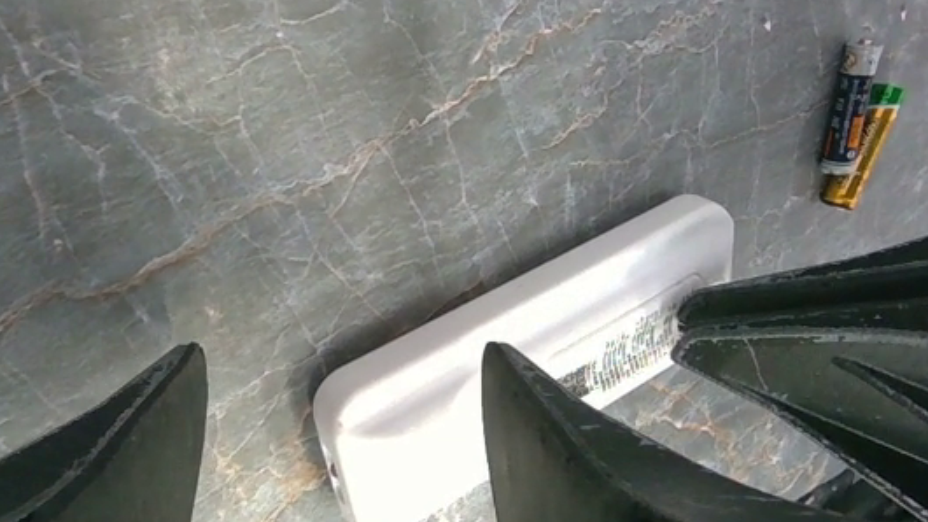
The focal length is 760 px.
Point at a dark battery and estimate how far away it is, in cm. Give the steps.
Pixel: (862, 51)
Edges: (835, 174), (865, 38)
Span in pixels = √((865 - 835)² + (174 - 38)²) = 139 px
Real span ≈ 4.3 cm
Distance = focal length × real span / span in pixels = 760 × 4.3 / 139 = 23.5 cm
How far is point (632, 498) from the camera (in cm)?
7.6
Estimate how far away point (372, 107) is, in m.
0.161
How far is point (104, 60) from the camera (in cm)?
13.1
